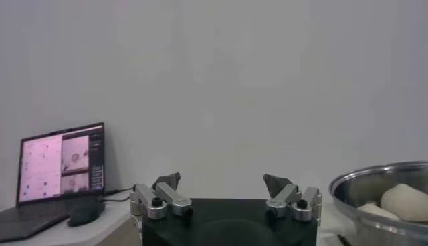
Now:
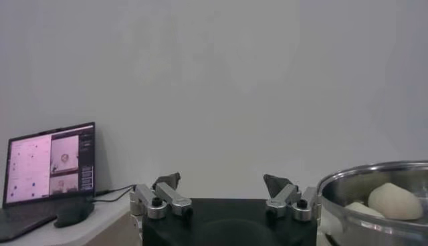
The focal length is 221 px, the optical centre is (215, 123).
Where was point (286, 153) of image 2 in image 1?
[295, 153]
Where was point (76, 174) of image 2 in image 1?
[86, 174]
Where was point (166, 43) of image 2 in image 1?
[174, 43]
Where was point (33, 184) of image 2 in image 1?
[45, 184]
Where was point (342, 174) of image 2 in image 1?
[354, 175]
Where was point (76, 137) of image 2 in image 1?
[86, 137]
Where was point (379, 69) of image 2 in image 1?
[391, 68]
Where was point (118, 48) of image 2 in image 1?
[126, 49]
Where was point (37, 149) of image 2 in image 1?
[49, 149]
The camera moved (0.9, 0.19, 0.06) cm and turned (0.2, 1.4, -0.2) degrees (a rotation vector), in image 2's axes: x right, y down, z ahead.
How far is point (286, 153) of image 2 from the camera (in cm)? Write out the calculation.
Match in image 1: (295, 153)
Lens distortion: small
Without the rotation = (295, 153) rotated by (-0.2, -1.4, 0.2) degrees = (289, 154)
Disparity in x = 289 - 286 = 3 px, too small to triangulate
Estimated depth ~ 66.2 cm
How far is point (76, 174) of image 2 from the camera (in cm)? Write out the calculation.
Match in image 1: (86, 174)
Lens distortion: small
Without the rotation = (86, 174) rotated by (-0.2, -1.4, 0.2) degrees = (78, 175)
Disparity in x = 78 - 76 = 2 px, too small to triangulate
Estimated depth ~ 72.6 cm
